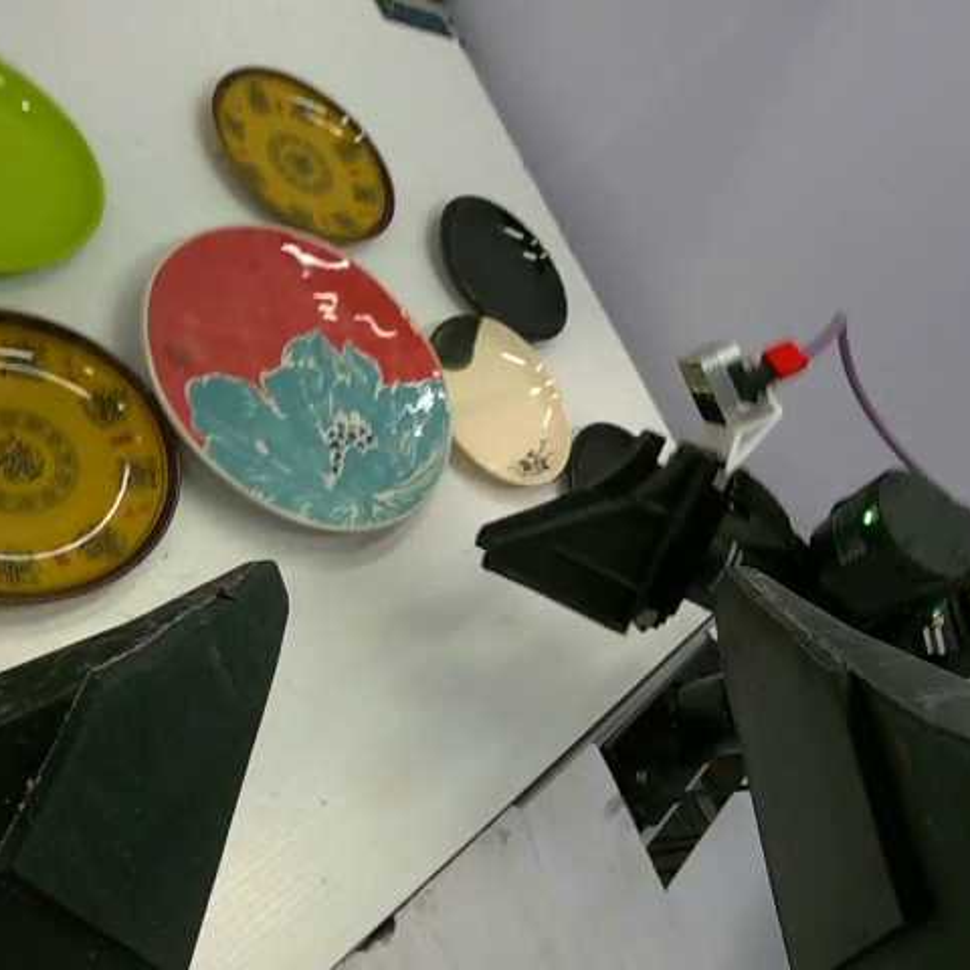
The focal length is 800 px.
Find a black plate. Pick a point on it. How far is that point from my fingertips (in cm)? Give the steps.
Where the fingertips would meet: pixel (495, 582), depth ~ 14.9 cm
Black plate: pixel (506, 277), depth ~ 72.4 cm
Ahead = object depth - fingertip depth = 72.4 - 14.9 = 57.5 cm
Right of the fingertips ~ -1.1 cm
Down from the fingertips ~ -21.3 cm
Total distance = sqrt(ahead**2 + right**2 + down**2) = sqrt(57.5**2 + (-1.1)**2 + (-21.3)**2) = 61.3 cm
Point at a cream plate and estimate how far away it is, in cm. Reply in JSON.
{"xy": [506, 399], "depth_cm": 66.5}
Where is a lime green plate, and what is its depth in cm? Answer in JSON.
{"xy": [7, 166], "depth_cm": 42.8}
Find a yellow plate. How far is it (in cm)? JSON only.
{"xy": [75, 483], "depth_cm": 39.1}
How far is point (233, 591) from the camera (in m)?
0.127
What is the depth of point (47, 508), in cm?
37.8
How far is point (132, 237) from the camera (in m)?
0.474
